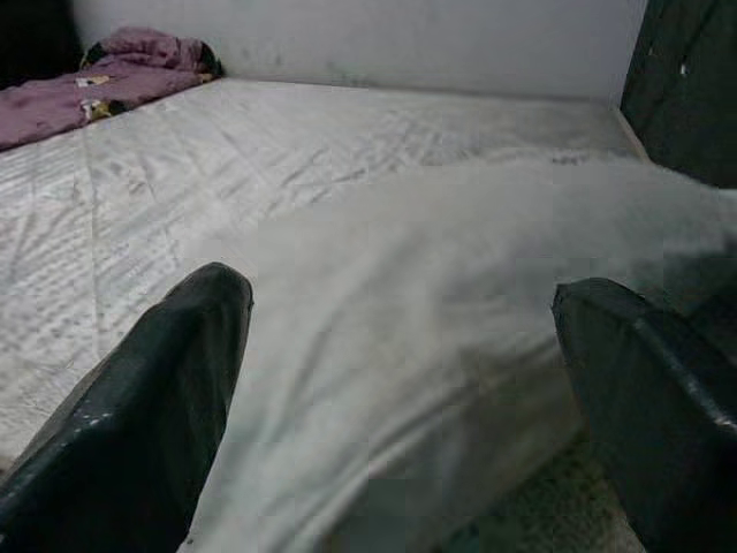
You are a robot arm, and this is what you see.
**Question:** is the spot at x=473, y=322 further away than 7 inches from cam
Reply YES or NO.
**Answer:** YES

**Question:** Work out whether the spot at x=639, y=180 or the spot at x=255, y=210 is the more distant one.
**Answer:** the spot at x=255, y=210

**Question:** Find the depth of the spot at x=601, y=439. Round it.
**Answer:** approximately 3 inches

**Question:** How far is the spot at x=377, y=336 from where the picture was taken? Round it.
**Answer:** approximately 10 inches

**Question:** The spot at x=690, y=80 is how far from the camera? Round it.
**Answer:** approximately 31 inches

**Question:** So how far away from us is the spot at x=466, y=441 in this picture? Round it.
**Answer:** approximately 9 inches

